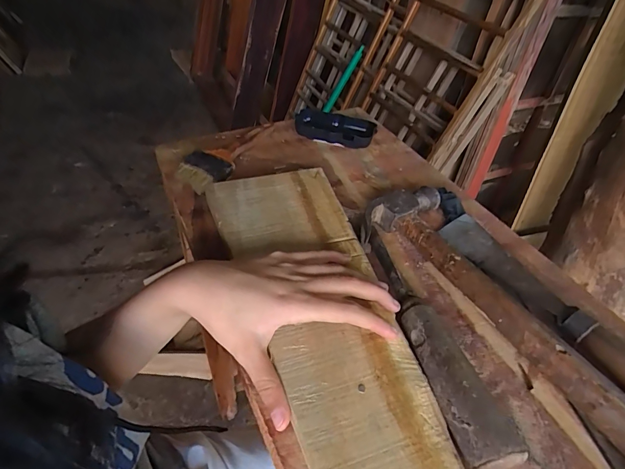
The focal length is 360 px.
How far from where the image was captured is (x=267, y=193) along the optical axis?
387mm

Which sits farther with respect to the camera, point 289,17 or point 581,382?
point 289,17

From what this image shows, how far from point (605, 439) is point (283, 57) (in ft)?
6.853

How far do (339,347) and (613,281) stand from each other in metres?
1.020

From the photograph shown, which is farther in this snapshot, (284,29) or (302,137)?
(284,29)

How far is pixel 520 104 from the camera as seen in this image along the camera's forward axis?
4.107ft

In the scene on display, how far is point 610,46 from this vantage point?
1.002 metres

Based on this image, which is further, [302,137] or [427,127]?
[427,127]

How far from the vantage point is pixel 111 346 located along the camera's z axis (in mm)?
303

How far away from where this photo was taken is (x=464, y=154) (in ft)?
4.405

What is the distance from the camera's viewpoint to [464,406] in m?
0.233

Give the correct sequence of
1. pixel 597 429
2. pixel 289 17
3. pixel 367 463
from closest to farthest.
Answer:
1. pixel 367 463
2. pixel 597 429
3. pixel 289 17

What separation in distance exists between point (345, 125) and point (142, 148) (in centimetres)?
183.9

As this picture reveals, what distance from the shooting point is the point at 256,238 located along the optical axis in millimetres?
333

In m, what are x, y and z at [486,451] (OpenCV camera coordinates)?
(0.103, 0.129, 0.216)

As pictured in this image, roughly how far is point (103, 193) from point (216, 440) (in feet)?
5.491

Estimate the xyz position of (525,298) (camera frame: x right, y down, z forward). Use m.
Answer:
(0.196, 0.059, 0.335)

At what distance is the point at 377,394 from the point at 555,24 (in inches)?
58.05

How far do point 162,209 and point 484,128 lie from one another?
136.9 cm

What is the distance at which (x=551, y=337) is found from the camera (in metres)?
0.283

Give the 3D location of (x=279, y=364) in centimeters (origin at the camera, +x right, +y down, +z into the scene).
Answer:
(-2.3, 9.1, 25.4)

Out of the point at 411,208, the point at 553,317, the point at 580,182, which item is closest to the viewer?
the point at 553,317

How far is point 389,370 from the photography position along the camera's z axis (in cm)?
25.6
